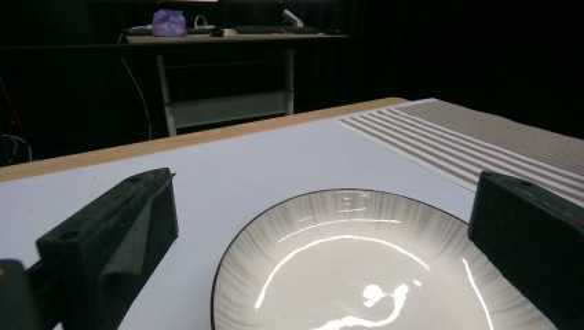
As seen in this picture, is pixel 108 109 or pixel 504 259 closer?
pixel 504 259

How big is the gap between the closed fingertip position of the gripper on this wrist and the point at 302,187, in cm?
22.6

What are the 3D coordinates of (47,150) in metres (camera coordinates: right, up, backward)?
(-1.266, 0.077, -1.533)

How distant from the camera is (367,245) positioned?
9.38 inches

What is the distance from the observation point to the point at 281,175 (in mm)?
363

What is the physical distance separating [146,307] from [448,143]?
0.435 m

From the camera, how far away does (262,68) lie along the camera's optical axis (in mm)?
1776

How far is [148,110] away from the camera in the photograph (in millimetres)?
1584

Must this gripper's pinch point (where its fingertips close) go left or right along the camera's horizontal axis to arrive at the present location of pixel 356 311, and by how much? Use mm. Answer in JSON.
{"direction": "right", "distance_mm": 32}

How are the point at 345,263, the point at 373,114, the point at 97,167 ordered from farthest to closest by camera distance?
1. the point at 373,114
2. the point at 97,167
3. the point at 345,263

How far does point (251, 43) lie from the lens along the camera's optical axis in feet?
3.721

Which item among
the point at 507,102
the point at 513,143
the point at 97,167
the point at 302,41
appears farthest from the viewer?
the point at 302,41

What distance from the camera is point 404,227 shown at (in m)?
0.237

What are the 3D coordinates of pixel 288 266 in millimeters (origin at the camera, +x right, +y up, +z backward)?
(-3, -74, -220)

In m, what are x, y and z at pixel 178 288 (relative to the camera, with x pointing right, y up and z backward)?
(-0.083, -0.089, -0.216)

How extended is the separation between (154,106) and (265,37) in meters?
0.747

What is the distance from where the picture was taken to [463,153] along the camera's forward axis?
1.381 ft

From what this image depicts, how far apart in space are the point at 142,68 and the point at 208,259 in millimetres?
1530

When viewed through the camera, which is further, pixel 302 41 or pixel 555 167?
pixel 302 41

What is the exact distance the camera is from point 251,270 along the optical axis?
0.199m

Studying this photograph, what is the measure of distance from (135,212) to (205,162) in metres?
0.329

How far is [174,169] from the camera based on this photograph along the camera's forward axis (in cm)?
37.1

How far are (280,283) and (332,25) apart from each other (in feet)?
5.832

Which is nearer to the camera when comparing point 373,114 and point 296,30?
point 373,114

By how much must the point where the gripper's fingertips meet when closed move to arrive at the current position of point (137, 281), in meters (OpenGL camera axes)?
(-0.047, -0.020, 0.043)

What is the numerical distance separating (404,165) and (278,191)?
0.172 meters

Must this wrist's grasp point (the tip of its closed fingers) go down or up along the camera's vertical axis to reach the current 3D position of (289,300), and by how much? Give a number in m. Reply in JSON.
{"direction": "down", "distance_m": 0.083}
